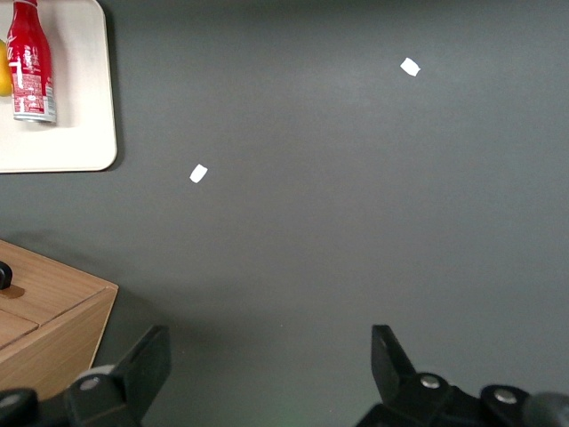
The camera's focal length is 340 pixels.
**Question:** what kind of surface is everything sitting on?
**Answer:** It's a plain, flat, dark gray surface.

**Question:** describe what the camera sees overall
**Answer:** A top-down view of a mostly empty gray surface with two small white pieces on it. A cream tray with a red bottle and part of something yellow is at the upper left, and a wooden box-like piece with a black knob is at the lower left. Black gripper parts show along the bottom edge.

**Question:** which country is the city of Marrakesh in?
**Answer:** Marrakesh is in Morocco.

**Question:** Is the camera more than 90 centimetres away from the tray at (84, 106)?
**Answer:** No

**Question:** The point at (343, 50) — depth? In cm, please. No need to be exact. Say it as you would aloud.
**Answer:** Fifty-four centimetres

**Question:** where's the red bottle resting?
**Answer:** It's lying on the cream tray, next to something yellow.

